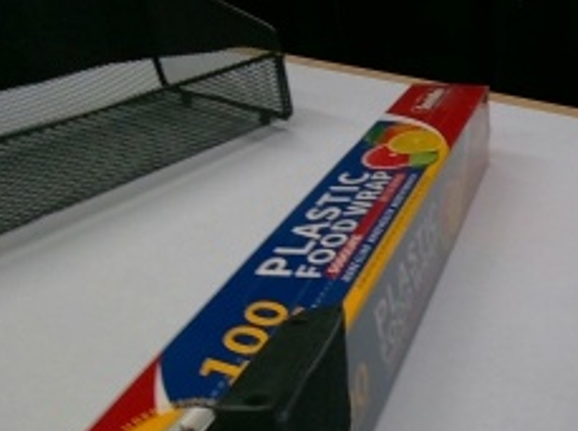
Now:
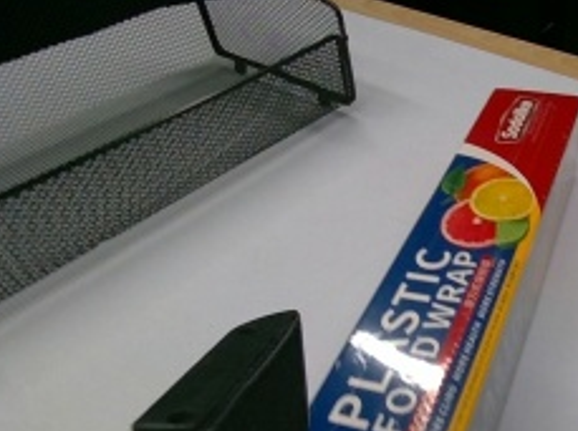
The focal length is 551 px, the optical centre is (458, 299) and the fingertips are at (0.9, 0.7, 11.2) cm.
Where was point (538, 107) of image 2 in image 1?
[449, 91]
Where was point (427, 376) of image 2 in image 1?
[344, 242]
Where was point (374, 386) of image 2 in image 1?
[297, 251]
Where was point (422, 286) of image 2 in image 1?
[344, 193]
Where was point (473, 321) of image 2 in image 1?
[386, 209]
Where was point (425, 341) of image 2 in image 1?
[344, 222]
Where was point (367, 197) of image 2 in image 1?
[301, 182]
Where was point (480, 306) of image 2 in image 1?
[393, 200]
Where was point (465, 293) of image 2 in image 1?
[381, 193]
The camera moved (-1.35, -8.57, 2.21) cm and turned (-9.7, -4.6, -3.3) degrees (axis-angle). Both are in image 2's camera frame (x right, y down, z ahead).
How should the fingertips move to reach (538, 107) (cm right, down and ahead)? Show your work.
Match in image 1: (449, 91)
Lens distortion: small
Without the rotation = (449, 91) rotated by (9.7, 4.6, 3.3) degrees = (510, -24)
Shift in y = -24 - 107 = -131 px
Pixels from centre = -24 - 299 = -323 px
Depth = (focal length · move down - pixels from centre · move ahead) / shift = (551 · (-8.57) - (-323) · 2.21) / (-131) = (-4722.07 - (-713.83)) / (-131) = -4008.24 / (-131) = 30.6 cm
Right of the camera = (x - centre x) · depth / focal length = (538 - 458) · 30.6 / 551 = 4.4 cm
Down from the camera = (y - centre y) · depth / focal length = (107 - 299) · 30.6 / 551 = -10.7 cm
Offset = (right, down, depth) - fingertips = (4.4, -10.7, 30.6) - (0.9, 0.7, 11.2) = (3.5, -11.4, 19.4) cm
Between the fingers? no
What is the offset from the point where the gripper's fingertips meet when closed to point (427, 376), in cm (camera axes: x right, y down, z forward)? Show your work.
Match in image 1: (344, 242)
Lens distortion: small
Without the rotation = (344, 242) rotated by (9.7, 4.6, 3.3) degrees = (393, 141)
Shift in y = 141 - 376 = -235 px
Pixels from centre = 141 - 299 = -158 px
Depth = (focal length · move down - pixels from centre · move ahead) / shift = (551 · (-8.57) - (-158) · 2.21) / (-235) = (-4722.07 - (-349.18)) / (-235) = -4372.89 / (-235) = 18.6 cm
Right of the camera = (x - centre x) · depth / focal length = (427 - 458) · 18.6 / 551 = -1.0 cm
Down from the camera = (y - centre y) · depth / focal length = (376 - 299) · 18.6 / 551 = 2.6 cm
Offset = (right, down, depth) - fingertips = (-1.0, 2.6, 18.6) - (0.9, 0.7, 11.2) = (-1.9, 1.9, 7.4) cm
Between the fingers? no
